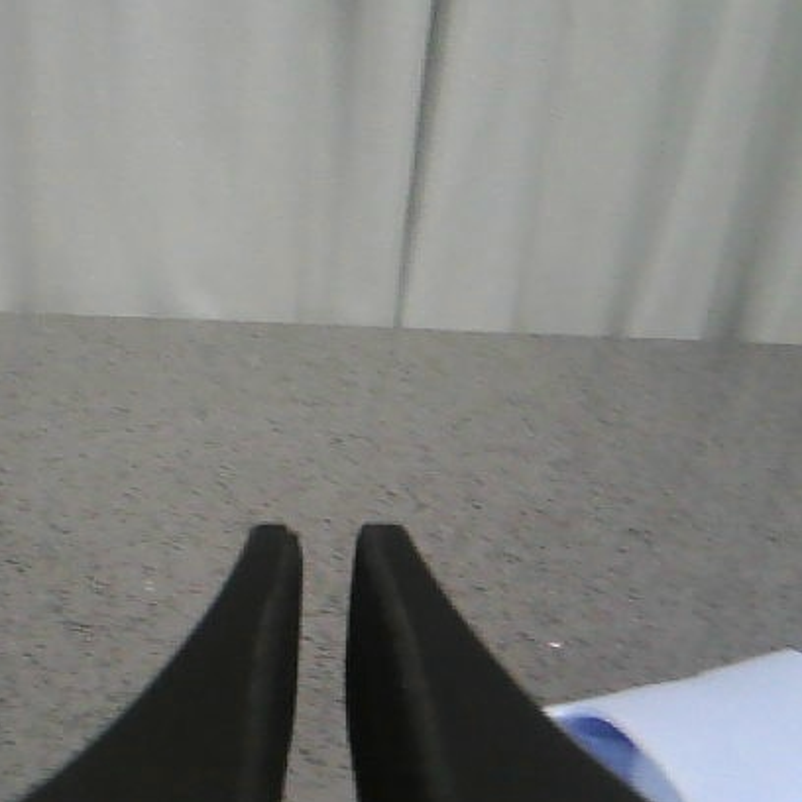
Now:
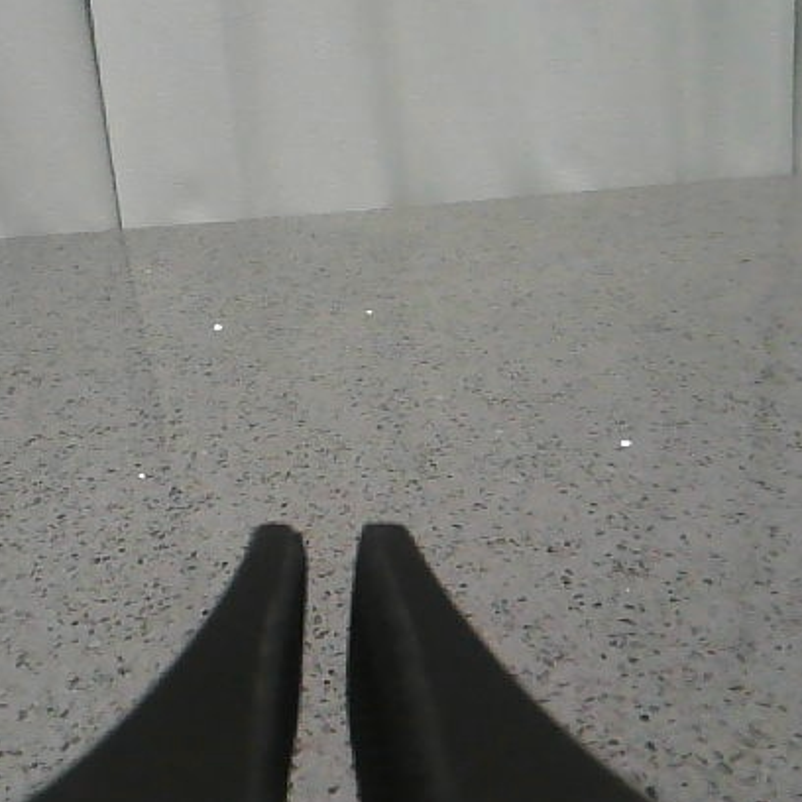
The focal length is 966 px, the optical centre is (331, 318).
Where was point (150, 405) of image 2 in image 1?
out of view
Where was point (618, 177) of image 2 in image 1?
[244, 310]
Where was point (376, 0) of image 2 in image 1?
[18, 102]
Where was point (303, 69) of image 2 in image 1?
out of view
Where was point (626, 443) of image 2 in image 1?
hidden
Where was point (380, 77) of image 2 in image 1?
[14, 178]
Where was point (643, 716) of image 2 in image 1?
out of view
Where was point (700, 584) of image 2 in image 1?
out of view
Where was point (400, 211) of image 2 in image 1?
[20, 318]
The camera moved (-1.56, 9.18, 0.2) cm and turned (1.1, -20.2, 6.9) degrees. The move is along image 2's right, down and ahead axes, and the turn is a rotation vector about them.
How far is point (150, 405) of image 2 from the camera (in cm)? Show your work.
Match in image 1: out of view, so can't triangulate
Estimated depth ≈ 39.0 cm
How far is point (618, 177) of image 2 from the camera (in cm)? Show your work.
Match in image 1: (244, 310)
Lens distortion: small
With the camera's turn undone = (244, 310) rotated by (-1.1, 20.2, -6.9) degrees = (591, 318)
Parallax in y = 318 - 177 = 141 px
Pixels from centre = 318 - 318 = 0 px
Depth = (focal length × move down - pixels from centre × move ahead) / parallax = (966 × 9.18 - 0 × 0.2) / 141 = (8867.88 - 0) / 141 = 8867.88 / 141 = 62.9 cm
